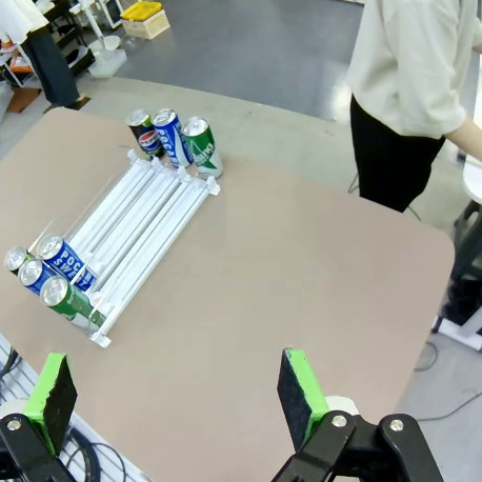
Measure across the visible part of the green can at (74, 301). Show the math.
Physical size: about 4.6 cm
Opposite edges: (64, 315), (81, 292)
Size in the image = sqrt((81 - 64)^2 + (315 - 292)^2) = 29 px
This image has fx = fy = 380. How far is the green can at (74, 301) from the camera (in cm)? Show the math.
Depth = focal length * physical size / size in the image = 380 * 4.6 / 29 = 60.3 cm
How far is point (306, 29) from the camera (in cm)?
245.8
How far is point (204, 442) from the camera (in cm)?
51.8
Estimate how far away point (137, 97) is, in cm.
255.8
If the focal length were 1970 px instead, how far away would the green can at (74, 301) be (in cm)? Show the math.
Depth = focal length * physical size / size in the image = 1970 * 4.6 / 29 = 312.5 cm
